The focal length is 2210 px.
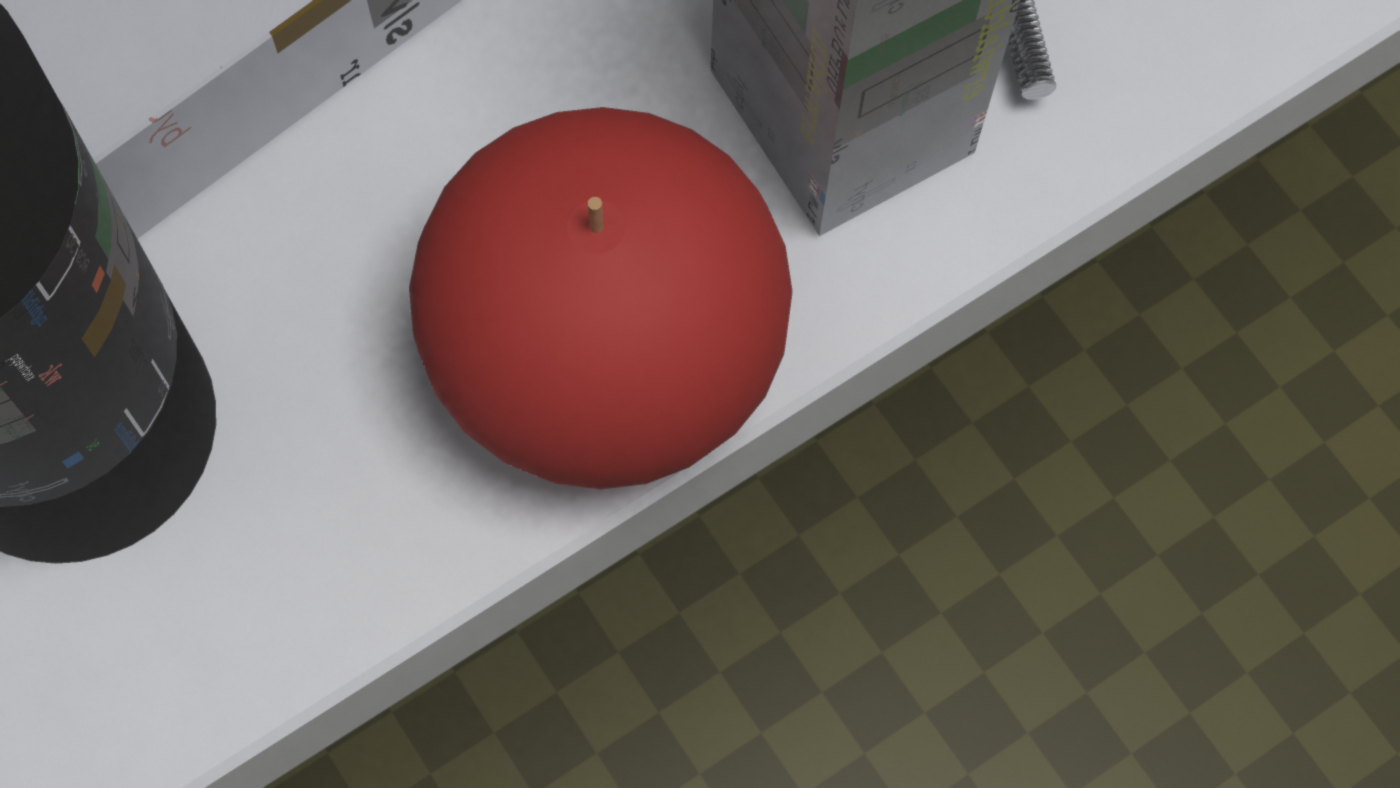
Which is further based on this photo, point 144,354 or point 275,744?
point 275,744

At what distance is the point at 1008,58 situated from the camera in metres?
0.49

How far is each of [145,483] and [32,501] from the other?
0.085ft

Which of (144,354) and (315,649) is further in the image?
(315,649)

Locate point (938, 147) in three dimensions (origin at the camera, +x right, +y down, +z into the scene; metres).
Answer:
(0.050, -0.052, 0.467)

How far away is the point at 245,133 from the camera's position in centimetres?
47.1

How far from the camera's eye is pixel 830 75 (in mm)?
414

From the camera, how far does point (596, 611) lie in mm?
1072

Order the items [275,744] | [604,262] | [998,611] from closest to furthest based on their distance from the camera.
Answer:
1. [604,262]
2. [275,744]
3. [998,611]

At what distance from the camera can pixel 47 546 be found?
1.434 feet

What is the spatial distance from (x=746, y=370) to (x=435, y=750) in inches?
26.44

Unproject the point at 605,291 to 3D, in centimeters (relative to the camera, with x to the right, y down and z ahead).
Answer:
(-1.7, -1.8, 39.8)

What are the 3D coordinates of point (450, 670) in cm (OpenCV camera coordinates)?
(-12.0, 13.3, 106.2)

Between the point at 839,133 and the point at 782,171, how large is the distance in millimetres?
47

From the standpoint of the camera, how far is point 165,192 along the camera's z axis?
466 millimetres

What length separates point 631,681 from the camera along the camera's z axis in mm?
1061

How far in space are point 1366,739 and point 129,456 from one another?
2.573 ft

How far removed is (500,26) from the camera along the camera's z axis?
19.37 inches

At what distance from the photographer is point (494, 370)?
40.5cm

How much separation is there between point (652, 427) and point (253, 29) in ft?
0.40

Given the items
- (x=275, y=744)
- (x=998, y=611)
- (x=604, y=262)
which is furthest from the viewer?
(x=998, y=611)

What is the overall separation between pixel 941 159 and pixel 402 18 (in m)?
0.12
